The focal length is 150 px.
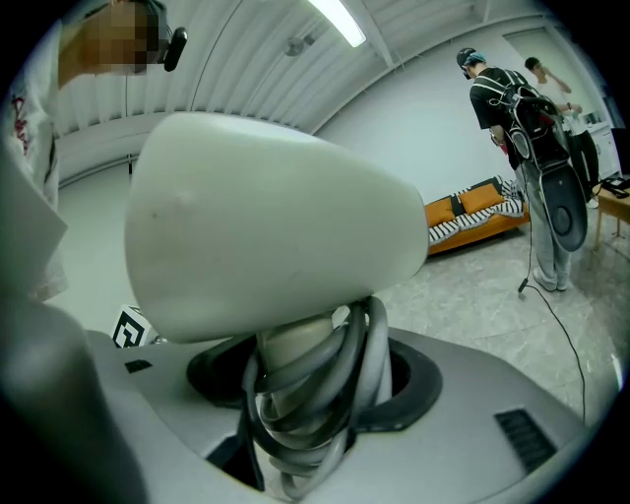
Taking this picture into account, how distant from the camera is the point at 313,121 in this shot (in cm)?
229.1

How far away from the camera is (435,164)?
159.2 centimetres

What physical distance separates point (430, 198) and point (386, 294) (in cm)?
157.4

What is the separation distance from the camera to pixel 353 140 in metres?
2.194

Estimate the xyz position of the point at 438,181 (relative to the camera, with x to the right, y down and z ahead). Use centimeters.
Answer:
(180.1, -94.3, 165.2)

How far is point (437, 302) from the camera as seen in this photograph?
40.06 inches

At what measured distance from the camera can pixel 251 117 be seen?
66.48 inches

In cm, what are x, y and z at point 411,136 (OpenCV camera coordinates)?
(145.3, -162.8, 163.4)

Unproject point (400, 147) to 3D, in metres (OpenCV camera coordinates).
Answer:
(1.322, -1.518, 1.808)

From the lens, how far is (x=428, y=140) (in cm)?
151.1

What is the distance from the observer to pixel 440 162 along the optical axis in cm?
153.7

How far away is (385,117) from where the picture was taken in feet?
5.690

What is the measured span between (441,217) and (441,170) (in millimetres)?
711

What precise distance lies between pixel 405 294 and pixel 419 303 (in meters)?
0.243

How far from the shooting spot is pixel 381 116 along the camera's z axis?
1761 millimetres
